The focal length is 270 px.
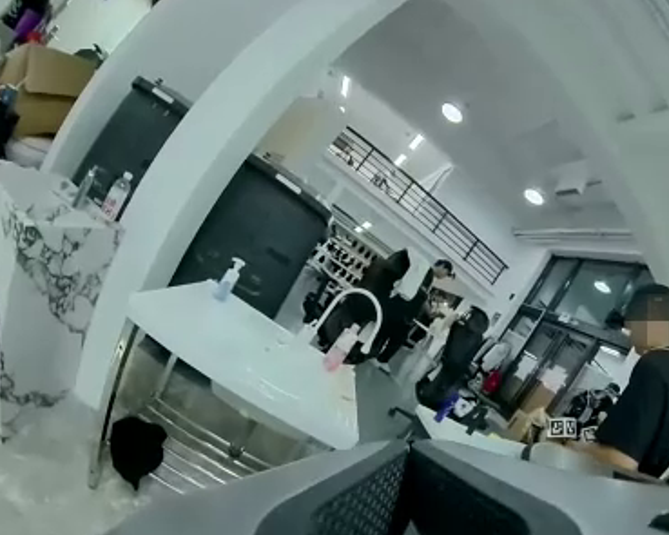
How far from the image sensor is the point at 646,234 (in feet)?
3.813

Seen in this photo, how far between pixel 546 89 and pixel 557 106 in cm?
11.6

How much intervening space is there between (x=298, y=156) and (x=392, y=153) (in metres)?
4.944

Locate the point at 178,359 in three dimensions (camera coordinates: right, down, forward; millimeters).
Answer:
(-711, 385, 1170)

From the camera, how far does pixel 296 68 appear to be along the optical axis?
0.973 m

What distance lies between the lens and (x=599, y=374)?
2984 mm

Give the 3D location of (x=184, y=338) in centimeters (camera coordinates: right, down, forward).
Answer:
(-39.3, 16.9, 68.8)

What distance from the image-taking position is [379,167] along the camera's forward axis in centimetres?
647.0

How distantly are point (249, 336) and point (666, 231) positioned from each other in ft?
8.810

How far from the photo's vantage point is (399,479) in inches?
3.26

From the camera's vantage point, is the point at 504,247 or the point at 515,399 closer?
the point at 515,399

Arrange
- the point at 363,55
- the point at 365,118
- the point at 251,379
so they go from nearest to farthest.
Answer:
the point at 251,379, the point at 363,55, the point at 365,118

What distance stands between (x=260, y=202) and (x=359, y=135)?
19.280ft

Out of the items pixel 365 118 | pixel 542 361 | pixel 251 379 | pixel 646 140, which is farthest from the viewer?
pixel 365 118

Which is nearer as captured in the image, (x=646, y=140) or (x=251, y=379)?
(x=251, y=379)

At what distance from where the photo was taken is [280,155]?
88.21 inches

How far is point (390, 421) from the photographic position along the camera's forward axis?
197.4 cm

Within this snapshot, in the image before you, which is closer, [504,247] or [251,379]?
[251,379]

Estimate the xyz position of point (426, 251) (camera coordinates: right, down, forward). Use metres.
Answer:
(2.293, -0.450, 6.650)

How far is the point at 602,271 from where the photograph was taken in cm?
406.1

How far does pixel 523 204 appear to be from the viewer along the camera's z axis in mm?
5738

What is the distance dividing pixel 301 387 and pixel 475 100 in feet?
19.720

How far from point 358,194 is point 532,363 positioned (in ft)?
18.075
